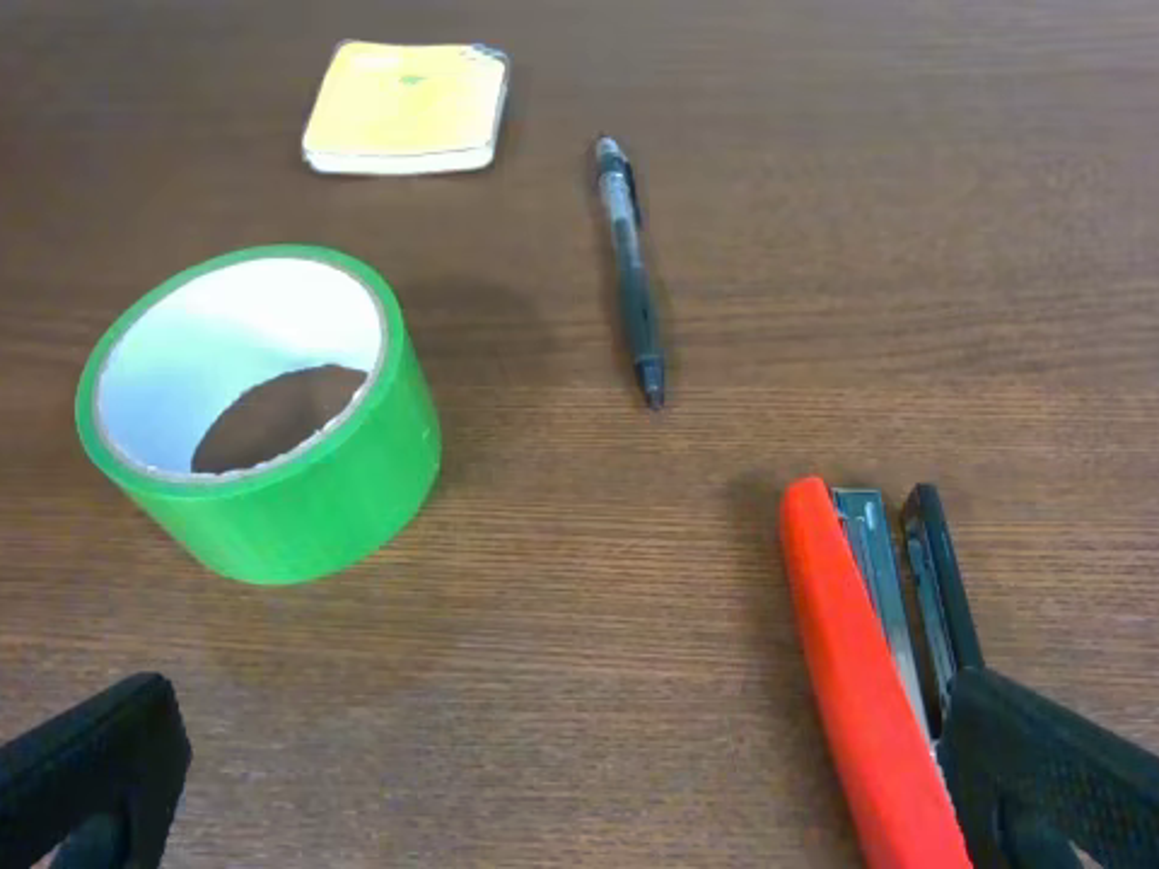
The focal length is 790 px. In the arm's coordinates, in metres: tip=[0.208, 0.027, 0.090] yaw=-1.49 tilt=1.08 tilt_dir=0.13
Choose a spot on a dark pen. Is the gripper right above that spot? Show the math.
Dark pen: pixel (616, 189)
Going straight down, the gripper lands at: (606, 845)
Error right in the image ≈ 0.008 m
Error up in the image ≈ 0.229 m
Image right, in the arm's axes = (cos(yaw), sin(yaw)) = (cos(-1.49), sin(-1.49)) = (0.081, -0.997)
Image up, in the arm's axes = (-sin(yaw), cos(yaw)) = (0.997, 0.081)
Move = error right * image right + error up * image up = 0.008 * (0.081, -0.997) + 0.229 * (0.997, 0.081) = (0.229, 0.011) m
Goal = tip + move = (0.208, 0.027) + (0.229, 0.011) = (0.437, 0.038) m
Distance to move = sqrt(0.229^2 + 0.011^2) = 0.229 m
Lined up (within 0.02 m)? 0.229 >= 0.02, so no
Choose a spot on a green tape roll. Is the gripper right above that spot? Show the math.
Green tape roll: pixel (278, 310)
Going straight down, the gripper lands at: (606, 845)
Error right in the image ≈ -0.100 m
Error up in the image ≈ 0.146 m
Image right, in the arm's axes = (cos(yaw), sin(yaw)) = (cos(-1.49), sin(-1.49)) = (0.081, -0.997)
Image up, in the arm's axes = (-sin(yaw), cos(yaw)) = (0.997, 0.081)
Move = error right * image right + error up * image up = -0.100 * (0.081, -0.997) + 0.146 * (0.997, 0.081) = (0.137, 0.112) m
Goal = tip + move = (0.208, 0.027) + (0.137, 0.112) = (0.345, 0.139) m
Distance to move = sqrt(0.137^2 + 0.112^2) = 0.177 m
Lined up (within 0.02 m)? 0.177 >= 0.02, so no
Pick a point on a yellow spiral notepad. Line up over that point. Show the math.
Yellow spiral notepad: pixel (409, 105)
Going straight down, the gripper lands at: (606, 845)
Error right in the image ≈ -0.083 m
Error up in the image ≈ 0.292 m
Image right, in the arm's axes = (cos(yaw), sin(yaw)) = (cos(-1.49), sin(-1.49)) = (0.081, -0.997)
Image up, in the arm's axes = (-sin(yaw), cos(yaw)) = (0.997, 0.081)
Move = error right * image right + error up * image up = -0.083 * (0.081, -0.997) + 0.292 * (0.997, 0.081) = (0.284, 0.106) m
Goal = tip + move = (0.208, 0.027) + (0.284, 0.106) = (0.492, 0.133) m
Distance to move = sqrt(0.284^2 + 0.106^2) = 0.303 m
Lined up already (within 0.02 m)? 0.303 >= 0.02, so no
